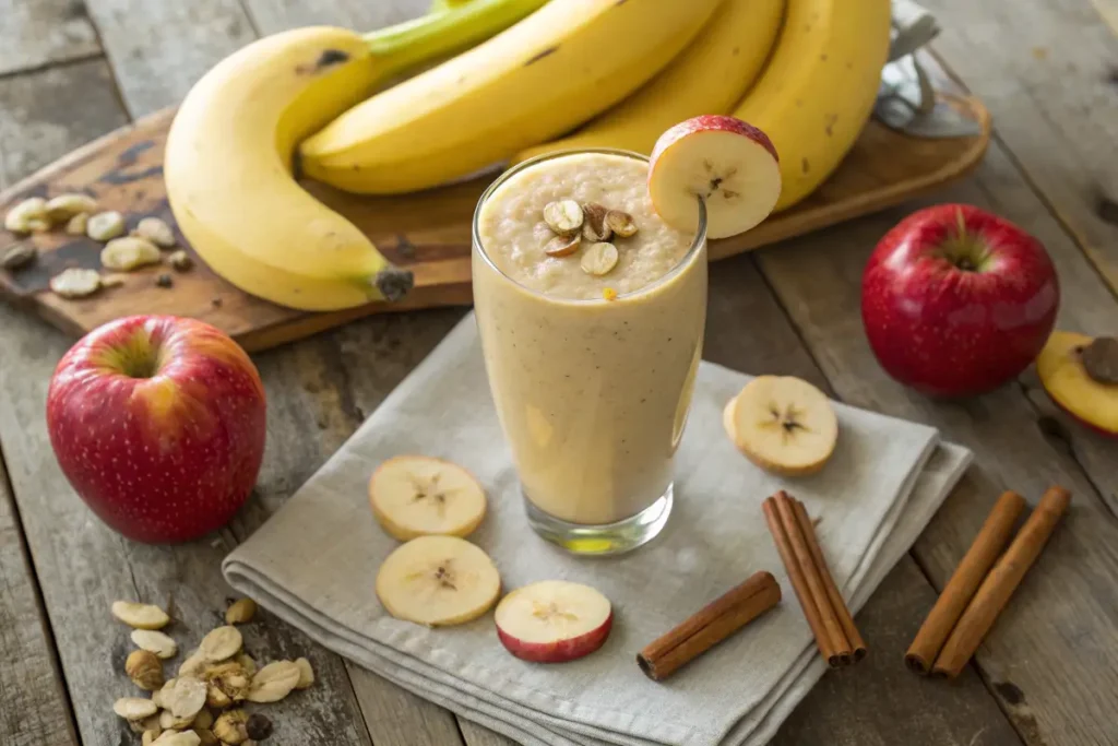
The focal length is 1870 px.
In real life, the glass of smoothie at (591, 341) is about 0.14 m long.
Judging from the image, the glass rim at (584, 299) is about 0.07 m long.
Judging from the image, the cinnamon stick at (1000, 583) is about 0.08 m long.
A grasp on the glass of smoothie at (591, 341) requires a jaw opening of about 0.07 m.
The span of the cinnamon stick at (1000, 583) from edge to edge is 0.01 m.
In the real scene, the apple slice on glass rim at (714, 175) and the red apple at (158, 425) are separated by 0.22 m, point to point.
